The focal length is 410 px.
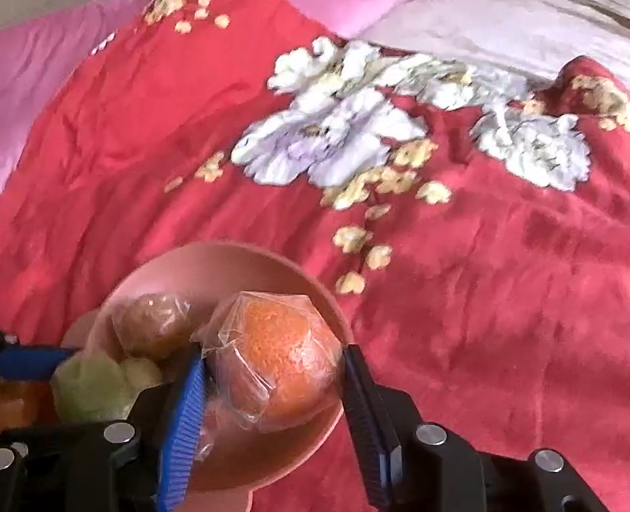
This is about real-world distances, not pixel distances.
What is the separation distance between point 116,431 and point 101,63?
1.355 ft

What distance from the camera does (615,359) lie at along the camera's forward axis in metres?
0.150

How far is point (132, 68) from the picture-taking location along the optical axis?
1.176ft

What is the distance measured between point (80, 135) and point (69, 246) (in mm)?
127

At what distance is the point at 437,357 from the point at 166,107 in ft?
1.156

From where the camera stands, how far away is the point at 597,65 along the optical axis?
1.079ft

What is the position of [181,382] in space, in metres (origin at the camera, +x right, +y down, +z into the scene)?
(-0.033, 0.032, 0.095)

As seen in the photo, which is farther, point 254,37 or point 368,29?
point 368,29

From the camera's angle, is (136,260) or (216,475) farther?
(136,260)

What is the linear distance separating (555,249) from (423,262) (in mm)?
83

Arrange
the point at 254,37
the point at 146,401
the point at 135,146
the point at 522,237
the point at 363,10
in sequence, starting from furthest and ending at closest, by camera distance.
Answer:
the point at 363,10 → the point at 254,37 → the point at 135,146 → the point at 522,237 → the point at 146,401

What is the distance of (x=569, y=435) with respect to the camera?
0.139 meters

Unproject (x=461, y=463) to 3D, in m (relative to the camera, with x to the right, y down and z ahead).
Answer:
(0.029, 0.040, 0.069)

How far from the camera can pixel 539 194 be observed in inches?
9.64

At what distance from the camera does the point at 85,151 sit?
355mm

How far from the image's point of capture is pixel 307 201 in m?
0.274

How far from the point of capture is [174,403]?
86mm
